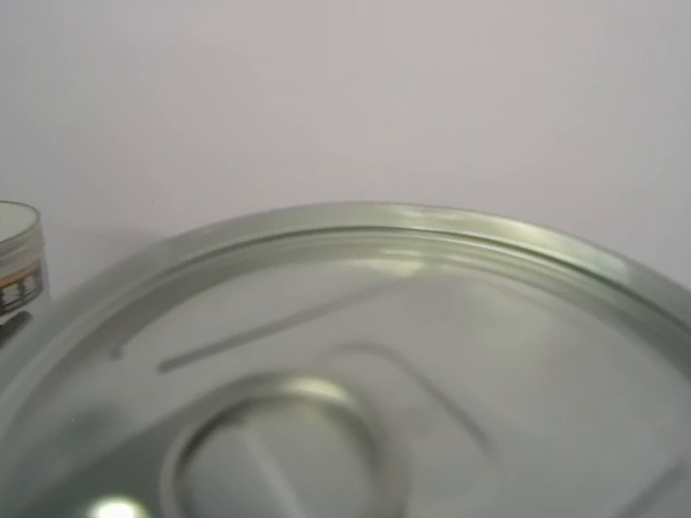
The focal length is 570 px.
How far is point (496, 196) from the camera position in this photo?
1.153ft

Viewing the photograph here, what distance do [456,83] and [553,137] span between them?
0.064m

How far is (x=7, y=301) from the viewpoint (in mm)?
280

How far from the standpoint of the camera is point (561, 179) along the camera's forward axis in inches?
13.03

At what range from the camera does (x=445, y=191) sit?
1.199 ft

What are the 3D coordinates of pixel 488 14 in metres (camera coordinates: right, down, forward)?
(0.083, -0.132, 0.313)

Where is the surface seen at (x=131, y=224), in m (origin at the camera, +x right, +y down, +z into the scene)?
(-0.188, -0.030, 0.508)

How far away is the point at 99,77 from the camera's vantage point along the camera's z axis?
461 mm

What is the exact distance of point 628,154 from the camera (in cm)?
31.0

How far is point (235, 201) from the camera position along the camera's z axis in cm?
44.6

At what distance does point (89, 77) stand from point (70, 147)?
7.2 centimetres

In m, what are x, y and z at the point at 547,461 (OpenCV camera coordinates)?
(0.041, 0.037, 0.122)

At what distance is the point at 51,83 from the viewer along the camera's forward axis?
49.1 cm

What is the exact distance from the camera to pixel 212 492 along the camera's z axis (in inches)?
4.47
